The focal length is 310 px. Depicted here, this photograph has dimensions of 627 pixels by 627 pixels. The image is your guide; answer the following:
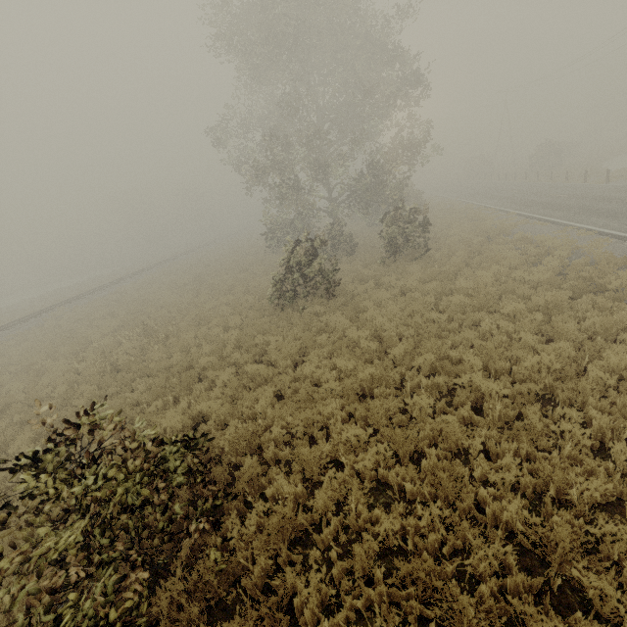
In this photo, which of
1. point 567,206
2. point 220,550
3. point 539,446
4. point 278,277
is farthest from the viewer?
point 567,206

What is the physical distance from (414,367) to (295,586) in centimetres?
507

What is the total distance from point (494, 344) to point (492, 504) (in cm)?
481

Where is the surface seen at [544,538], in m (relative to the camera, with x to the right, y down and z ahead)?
(2.83, 2.76, 3.85)

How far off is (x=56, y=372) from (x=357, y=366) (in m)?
13.6

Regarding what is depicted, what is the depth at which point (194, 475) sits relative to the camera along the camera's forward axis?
5.04 metres

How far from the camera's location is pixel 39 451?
147 inches

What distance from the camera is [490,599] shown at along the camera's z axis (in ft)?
12.2

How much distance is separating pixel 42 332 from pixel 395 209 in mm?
23618

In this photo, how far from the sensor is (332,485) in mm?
5309

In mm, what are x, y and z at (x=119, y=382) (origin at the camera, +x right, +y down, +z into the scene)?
(-7017, 2492, 11312)

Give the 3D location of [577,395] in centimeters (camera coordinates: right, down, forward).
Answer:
(499, 155, 592)

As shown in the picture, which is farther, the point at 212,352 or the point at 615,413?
the point at 212,352

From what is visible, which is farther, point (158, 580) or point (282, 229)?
point (282, 229)

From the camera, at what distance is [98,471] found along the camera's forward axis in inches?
150

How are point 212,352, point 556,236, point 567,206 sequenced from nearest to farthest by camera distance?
point 212,352 < point 556,236 < point 567,206

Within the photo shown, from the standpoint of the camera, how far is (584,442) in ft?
16.3

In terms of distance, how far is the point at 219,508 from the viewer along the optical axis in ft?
18.7

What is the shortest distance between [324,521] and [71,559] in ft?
10.8

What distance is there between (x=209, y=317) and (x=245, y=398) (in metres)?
7.50

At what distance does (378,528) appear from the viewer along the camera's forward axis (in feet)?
14.8

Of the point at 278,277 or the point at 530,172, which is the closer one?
the point at 278,277
